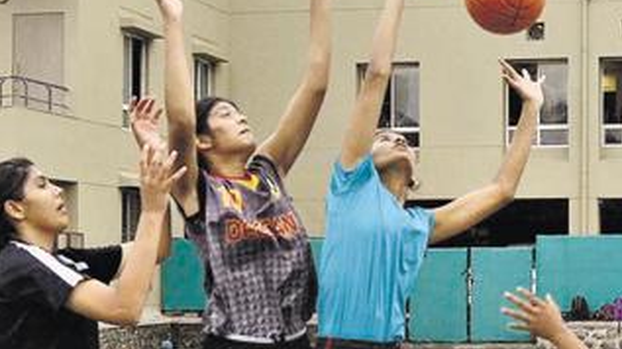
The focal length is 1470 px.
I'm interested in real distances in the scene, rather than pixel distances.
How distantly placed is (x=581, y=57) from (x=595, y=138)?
72.4 inches

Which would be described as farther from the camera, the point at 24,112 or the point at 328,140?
the point at 328,140

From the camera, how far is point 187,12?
1275 inches

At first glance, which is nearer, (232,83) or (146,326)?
(146,326)

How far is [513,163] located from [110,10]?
2423 cm

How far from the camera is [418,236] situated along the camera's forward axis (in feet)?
18.5

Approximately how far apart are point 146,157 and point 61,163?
23463mm

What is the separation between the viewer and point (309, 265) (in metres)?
5.56

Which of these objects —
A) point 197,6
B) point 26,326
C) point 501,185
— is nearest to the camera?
point 26,326

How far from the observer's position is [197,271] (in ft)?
105

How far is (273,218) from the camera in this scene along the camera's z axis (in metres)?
5.51

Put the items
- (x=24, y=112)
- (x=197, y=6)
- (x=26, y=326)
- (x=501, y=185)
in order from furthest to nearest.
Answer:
(x=197, y=6)
(x=24, y=112)
(x=501, y=185)
(x=26, y=326)

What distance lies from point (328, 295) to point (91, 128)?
23848 mm

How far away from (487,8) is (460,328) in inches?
924

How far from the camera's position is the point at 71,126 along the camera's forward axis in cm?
2817

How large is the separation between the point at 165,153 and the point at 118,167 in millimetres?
25432

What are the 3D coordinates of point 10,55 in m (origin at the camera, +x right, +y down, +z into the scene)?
(-5.80, -2.29, 28.82)

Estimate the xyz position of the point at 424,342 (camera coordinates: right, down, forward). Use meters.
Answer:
(2.38, 3.51, 30.72)

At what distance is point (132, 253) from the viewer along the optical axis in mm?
4763

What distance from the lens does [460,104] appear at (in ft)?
111

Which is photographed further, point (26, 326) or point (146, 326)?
point (146, 326)

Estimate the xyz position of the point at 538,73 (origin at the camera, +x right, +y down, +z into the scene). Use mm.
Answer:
(5247, -2330, 33910)

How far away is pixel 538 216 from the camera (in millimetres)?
34631
